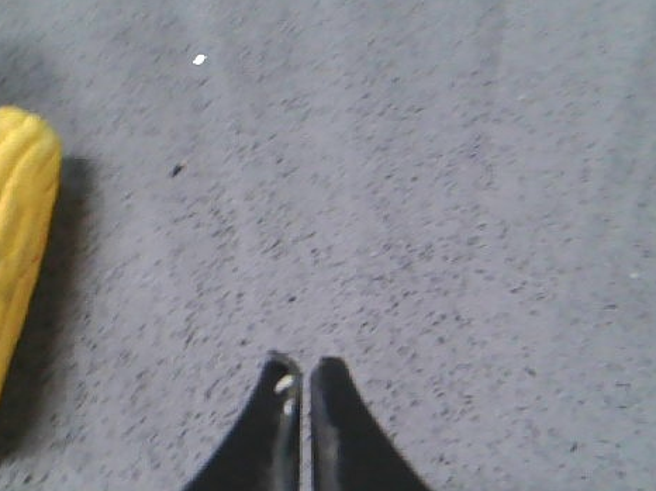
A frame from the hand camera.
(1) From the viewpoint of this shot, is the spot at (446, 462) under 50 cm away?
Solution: Yep
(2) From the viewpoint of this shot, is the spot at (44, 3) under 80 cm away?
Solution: Yep
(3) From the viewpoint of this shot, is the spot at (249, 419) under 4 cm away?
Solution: Nope
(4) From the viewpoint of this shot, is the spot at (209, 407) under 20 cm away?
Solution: Nope
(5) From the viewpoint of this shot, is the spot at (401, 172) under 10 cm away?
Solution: Nope
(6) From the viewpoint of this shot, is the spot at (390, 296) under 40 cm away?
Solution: Yep
